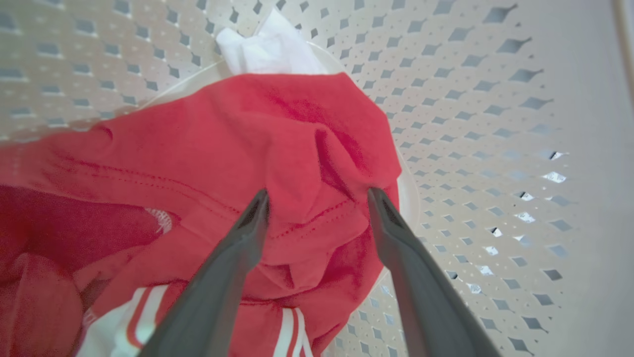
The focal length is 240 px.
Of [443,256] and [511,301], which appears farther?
[443,256]

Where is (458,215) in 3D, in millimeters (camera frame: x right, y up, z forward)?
(79, -15, 132)

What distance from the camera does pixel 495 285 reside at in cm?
12.0

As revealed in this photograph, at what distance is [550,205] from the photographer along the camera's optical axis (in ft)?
0.306

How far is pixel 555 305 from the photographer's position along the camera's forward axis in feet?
0.323

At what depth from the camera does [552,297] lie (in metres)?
0.100

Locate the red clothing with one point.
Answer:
(223, 134)

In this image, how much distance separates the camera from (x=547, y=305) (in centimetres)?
10.1

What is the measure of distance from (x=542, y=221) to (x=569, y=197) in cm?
1.6

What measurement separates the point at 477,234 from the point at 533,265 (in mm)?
27

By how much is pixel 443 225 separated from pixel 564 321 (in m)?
0.066

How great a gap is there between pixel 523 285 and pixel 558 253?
0.023m

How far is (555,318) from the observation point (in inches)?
3.85

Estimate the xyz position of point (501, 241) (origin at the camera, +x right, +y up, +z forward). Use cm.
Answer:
(9.2, -2.6, 11.7)

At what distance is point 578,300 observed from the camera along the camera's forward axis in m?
0.092

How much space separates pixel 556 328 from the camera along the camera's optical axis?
0.317 ft

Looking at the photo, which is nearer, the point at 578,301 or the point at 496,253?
the point at 578,301
